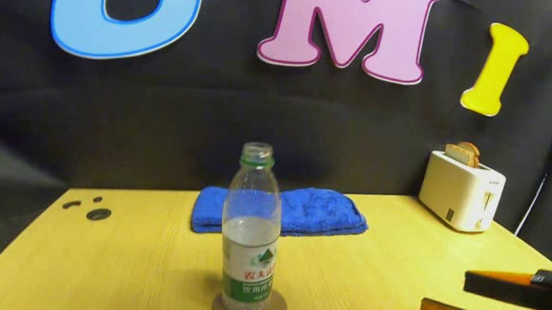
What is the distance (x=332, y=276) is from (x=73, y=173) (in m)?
0.559

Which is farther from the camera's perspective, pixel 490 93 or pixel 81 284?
pixel 490 93

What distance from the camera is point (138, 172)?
0.568m

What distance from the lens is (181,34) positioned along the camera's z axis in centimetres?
45.5

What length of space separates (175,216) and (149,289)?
0.203m

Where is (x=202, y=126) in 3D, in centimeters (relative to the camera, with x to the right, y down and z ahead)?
(-13.5, -6.3, 54.7)

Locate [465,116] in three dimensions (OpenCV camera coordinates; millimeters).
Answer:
(454, -128, 621)

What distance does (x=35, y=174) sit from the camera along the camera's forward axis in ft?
1.648

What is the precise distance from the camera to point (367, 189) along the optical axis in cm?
67.5

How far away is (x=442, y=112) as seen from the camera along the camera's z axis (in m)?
0.612

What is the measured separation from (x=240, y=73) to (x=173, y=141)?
0.190 metres

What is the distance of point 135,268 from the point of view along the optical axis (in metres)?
0.367

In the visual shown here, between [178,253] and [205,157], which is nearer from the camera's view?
[178,253]

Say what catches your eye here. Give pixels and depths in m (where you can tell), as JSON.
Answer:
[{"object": "table", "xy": [95, 287], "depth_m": 0.312}, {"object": "water bottle", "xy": [250, 234]}]

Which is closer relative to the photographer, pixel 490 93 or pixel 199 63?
pixel 199 63

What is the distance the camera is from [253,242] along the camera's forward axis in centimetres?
27.7

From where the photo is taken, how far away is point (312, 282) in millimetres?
380

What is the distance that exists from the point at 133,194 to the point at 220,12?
0.442 meters
